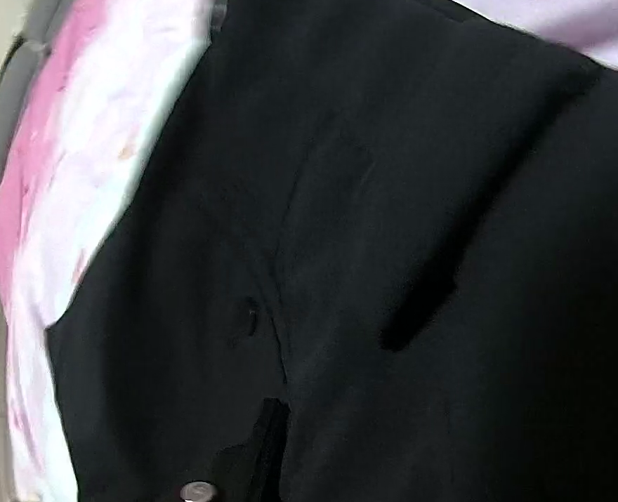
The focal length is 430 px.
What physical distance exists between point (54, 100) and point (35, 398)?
0.936m

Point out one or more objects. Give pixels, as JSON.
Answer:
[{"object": "pants", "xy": [484, 247]}]

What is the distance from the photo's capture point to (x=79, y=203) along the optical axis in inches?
16.21

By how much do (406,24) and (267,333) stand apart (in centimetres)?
11.0

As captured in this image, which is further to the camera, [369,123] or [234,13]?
[234,13]

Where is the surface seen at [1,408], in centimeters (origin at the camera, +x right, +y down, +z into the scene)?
(-142.9, 66.7, 148.3)

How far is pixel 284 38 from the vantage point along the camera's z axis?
153 millimetres

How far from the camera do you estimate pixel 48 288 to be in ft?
1.485

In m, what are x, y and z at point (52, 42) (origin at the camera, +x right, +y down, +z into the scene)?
(-1.085, -0.885, 1.403)

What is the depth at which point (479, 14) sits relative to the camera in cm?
12.3

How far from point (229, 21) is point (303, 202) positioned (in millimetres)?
99

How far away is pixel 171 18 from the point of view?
0.356 m

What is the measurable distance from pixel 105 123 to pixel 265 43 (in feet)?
1.108

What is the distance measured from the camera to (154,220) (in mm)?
187

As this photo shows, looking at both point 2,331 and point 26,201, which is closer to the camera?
point 26,201

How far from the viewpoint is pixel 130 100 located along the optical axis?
385 mm

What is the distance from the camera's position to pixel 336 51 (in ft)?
0.445
